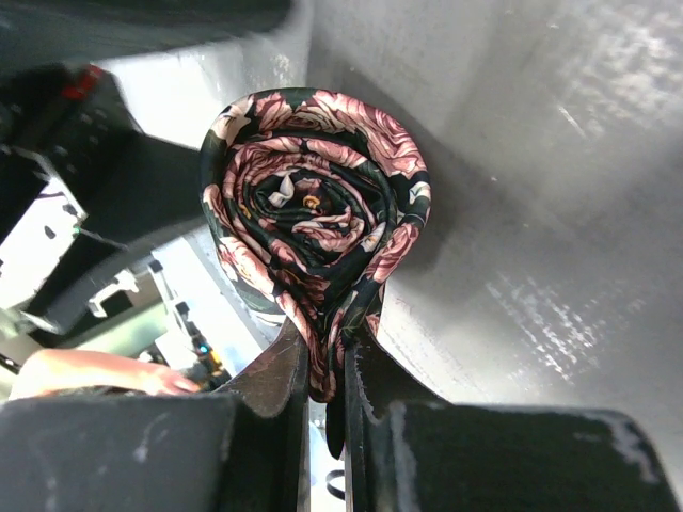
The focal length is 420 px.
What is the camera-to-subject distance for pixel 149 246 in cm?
19.1

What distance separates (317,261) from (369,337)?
3.1cm

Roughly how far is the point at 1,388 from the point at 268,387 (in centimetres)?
599.1

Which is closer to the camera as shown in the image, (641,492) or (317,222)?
(641,492)

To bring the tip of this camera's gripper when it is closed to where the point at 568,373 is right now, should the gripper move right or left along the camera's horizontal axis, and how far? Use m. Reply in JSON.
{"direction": "right", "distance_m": 0.071}

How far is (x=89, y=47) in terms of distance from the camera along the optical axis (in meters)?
0.10

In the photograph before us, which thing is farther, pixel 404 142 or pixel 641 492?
pixel 404 142

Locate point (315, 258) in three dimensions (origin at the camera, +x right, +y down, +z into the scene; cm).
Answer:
(-0.8, 0.0, 13.0)

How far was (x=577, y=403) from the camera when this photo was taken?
0.13 m

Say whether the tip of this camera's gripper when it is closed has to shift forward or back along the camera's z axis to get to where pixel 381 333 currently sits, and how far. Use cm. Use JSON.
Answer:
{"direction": "forward", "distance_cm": 6.3}

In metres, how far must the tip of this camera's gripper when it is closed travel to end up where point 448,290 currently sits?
0.04

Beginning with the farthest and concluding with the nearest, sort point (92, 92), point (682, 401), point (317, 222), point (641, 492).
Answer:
point (92, 92), point (317, 222), point (682, 401), point (641, 492)

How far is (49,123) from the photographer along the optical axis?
161 millimetres

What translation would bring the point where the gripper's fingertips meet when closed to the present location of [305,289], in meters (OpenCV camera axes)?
(-0.007, -0.011, -0.025)

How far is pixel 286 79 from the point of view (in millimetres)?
169

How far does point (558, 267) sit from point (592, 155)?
3.2 centimetres

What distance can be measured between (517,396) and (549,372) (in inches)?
0.90

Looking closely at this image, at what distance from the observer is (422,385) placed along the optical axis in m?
0.08

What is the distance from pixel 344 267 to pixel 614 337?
0.07 meters

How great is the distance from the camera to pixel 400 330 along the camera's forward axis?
0.635 feet

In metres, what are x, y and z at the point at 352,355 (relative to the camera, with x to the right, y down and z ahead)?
(0.003, 0.023, 0.099)

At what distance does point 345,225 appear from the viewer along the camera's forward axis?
0.440 ft

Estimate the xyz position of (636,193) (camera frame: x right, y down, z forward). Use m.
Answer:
(0.060, -0.013, 0.084)

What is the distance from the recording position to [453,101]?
0.359 ft

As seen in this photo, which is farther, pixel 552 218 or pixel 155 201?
pixel 155 201

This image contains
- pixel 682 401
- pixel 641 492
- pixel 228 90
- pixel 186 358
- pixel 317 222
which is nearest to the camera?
pixel 641 492

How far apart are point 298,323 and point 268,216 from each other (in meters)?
0.04
